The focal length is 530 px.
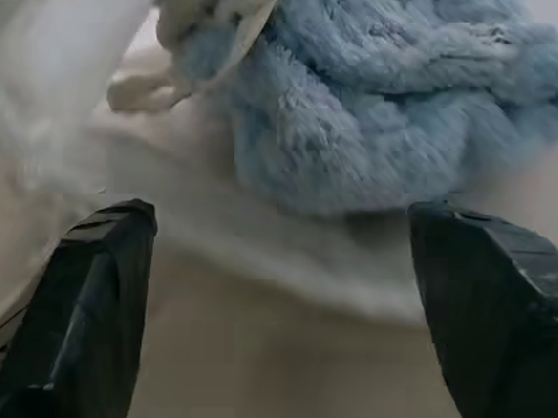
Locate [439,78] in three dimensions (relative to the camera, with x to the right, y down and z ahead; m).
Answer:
(0.035, -0.029, 0.116)

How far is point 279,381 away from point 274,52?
0.228 ft

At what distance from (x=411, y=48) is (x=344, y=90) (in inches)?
0.66

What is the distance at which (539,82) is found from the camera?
0.116 meters

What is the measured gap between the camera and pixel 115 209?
0.306ft

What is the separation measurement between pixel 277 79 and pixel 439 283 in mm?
54

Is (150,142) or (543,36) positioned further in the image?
(150,142)

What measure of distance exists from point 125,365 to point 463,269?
5.1 centimetres

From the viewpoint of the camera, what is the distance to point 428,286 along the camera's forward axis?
92mm

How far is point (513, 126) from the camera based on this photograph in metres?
0.120

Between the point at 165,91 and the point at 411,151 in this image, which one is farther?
the point at 165,91

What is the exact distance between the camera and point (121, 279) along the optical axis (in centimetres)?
7.1

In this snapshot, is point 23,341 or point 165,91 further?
point 165,91

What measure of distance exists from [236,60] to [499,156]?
62 mm

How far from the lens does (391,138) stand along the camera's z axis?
0.114 meters

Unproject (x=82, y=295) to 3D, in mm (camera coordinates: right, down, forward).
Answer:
(-24, 11, 62)

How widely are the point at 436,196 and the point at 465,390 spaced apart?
0.052m

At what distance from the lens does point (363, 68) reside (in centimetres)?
11.2

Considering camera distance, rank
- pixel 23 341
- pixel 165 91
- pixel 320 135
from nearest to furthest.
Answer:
pixel 23 341, pixel 320 135, pixel 165 91

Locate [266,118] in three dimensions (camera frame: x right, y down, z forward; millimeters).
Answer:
(-3, -20, 117)

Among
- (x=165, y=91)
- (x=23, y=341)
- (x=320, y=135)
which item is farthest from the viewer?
(x=165, y=91)

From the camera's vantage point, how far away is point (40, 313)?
60mm

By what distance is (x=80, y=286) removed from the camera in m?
0.064
